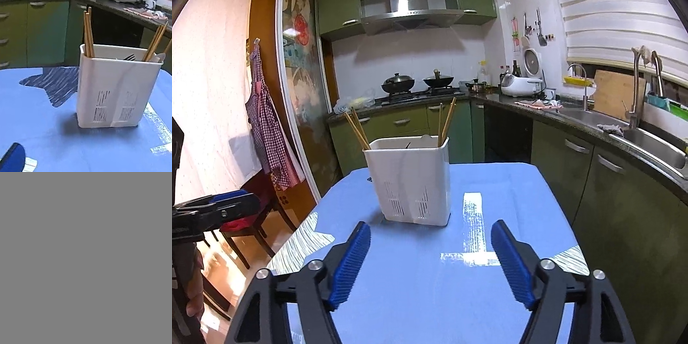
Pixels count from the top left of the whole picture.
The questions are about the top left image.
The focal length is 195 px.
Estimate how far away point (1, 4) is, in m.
1.253
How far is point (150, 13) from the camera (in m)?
1.113
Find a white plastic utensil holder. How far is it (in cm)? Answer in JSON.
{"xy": [117, 91], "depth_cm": 34.2}
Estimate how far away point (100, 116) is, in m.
0.372
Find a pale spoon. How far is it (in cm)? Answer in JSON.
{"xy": [159, 57], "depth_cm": 33.7}
